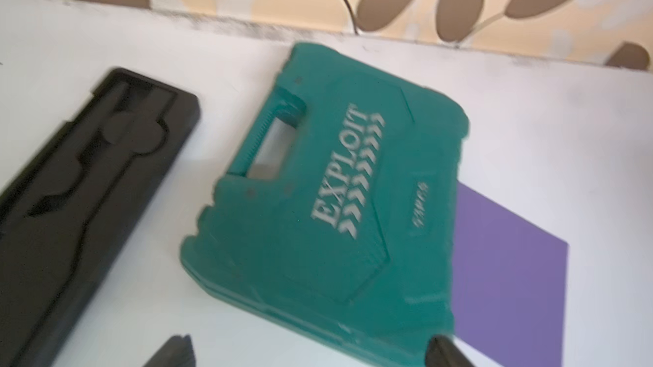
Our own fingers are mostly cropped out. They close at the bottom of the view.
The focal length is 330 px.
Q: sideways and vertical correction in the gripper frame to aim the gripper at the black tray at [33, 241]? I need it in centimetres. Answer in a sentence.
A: Move 18.5 cm to the left and 5.5 cm down.
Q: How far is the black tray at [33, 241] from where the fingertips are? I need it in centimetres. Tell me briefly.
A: Looks like 22.4 cm.
